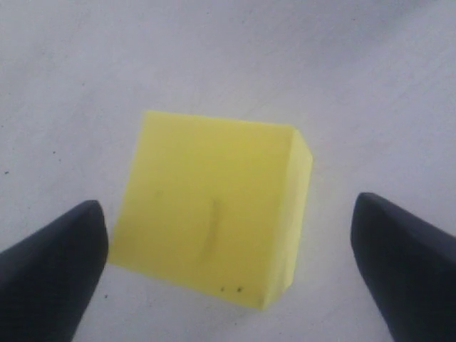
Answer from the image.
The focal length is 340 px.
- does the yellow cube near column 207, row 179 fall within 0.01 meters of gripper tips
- No
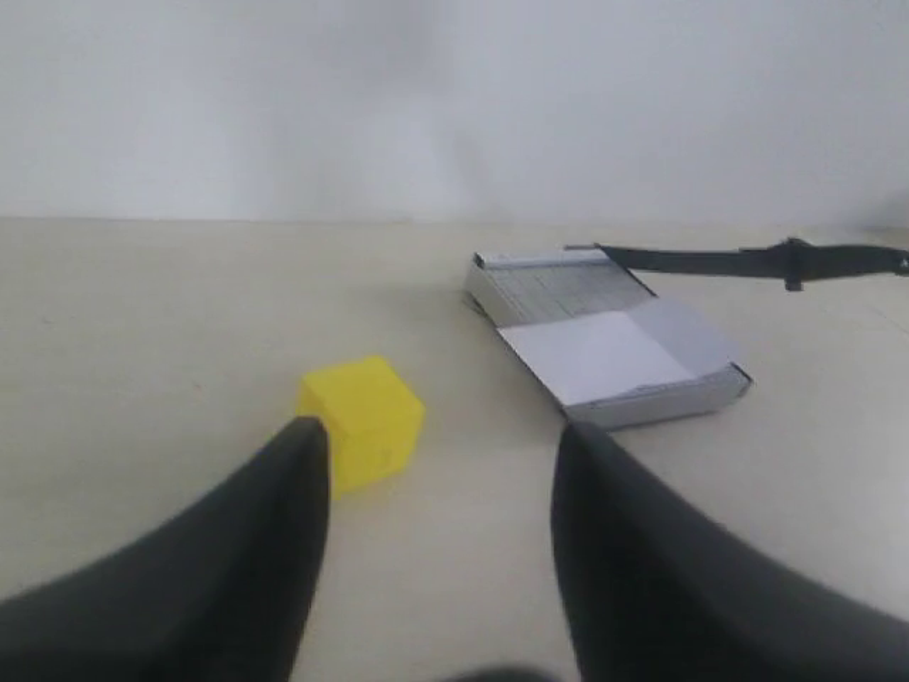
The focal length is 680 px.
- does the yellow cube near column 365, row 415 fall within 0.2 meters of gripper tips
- No
